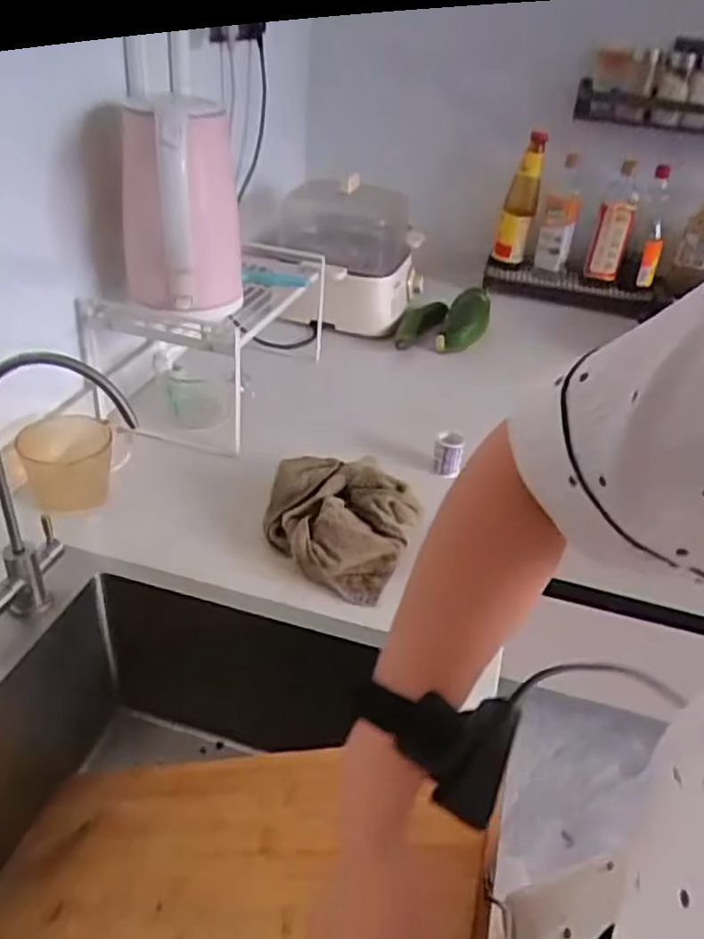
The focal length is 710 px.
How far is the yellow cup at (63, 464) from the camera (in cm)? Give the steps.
Endpoints: (63, 414), (63, 513)
Physical span ≈ 11.2 cm
Span in pixels = 513 - 414 = 99 px
Distance from the camera = focal length × physical span / span in pixels = 710 × 11.2 / 99 = 80.3 cm
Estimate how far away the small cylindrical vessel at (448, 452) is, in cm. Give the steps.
Endpoints: (448, 431), (448, 478)
Physical span ≈ 5.9 cm
Span in pixels = 478 - 431 = 47 px
Distance from the camera = focal length × physical span / span in pixels = 710 × 5.9 / 47 = 89.1 cm
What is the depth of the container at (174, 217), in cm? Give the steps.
Endpoints: (177, 97), (185, 312)
Physical span ≈ 25.9 cm
Span in pixels = √((185 - 177)² + (312 - 97)²) = 215 px
Distance from the camera = focal length × physical span / span in pixels = 710 × 25.9 / 215 = 85.5 cm
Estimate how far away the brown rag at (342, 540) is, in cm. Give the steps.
Endpoints: (274, 478), (407, 547)
Physical span ≈ 16.5 cm
Span in pixels = √((407 - 274)² + (547 - 478)²) = 150 px
Distance from the camera = focal length × physical span / span in pixels = 710 × 16.5 / 150 = 78.1 cm
